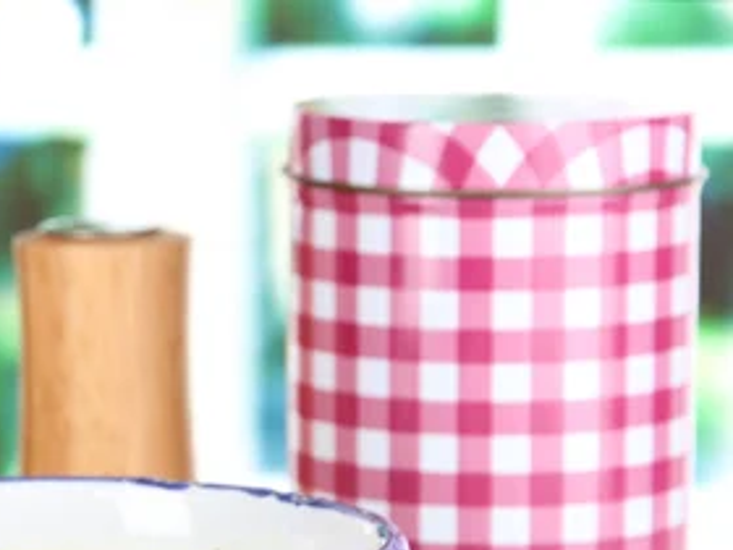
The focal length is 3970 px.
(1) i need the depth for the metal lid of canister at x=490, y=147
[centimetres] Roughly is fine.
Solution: Approximately 103 centimetres.
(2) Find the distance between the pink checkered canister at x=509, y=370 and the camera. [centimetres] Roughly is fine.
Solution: Approximately 104 centimetres.
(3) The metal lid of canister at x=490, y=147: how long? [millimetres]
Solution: Approximately 105 millimetres.
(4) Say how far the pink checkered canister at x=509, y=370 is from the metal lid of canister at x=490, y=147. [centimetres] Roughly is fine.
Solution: Approximately 6 centimetres.
